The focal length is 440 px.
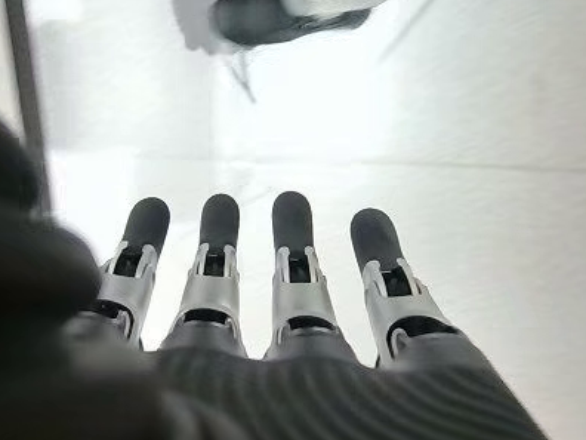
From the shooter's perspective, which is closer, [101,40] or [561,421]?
[101,40]

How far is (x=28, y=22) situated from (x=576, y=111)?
65.1cm

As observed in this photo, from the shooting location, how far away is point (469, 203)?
597mm

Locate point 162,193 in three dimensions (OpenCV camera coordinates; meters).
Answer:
(-0.175, -0.036, 0.570)

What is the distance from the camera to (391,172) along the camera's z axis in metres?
0.58

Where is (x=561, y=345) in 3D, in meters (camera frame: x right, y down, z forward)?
(0.355, 0.169, 0.664)

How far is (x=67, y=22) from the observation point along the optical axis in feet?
1.61

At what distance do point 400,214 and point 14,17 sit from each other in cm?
53.7

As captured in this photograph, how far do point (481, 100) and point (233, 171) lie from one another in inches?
11.96

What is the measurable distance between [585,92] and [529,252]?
0.20m

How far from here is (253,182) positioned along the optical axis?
575 mm

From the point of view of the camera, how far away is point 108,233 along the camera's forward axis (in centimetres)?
58.4

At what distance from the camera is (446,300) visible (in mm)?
639

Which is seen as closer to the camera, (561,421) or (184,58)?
(184,58)

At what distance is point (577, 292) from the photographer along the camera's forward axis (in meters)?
0.64

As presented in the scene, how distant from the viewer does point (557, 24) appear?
0.53 m

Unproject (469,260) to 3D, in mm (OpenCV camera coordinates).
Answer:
(225, 51, 622)

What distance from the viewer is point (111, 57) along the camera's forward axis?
1.669 feet

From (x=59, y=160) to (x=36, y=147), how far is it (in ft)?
0.11

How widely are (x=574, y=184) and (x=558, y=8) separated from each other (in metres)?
0.20
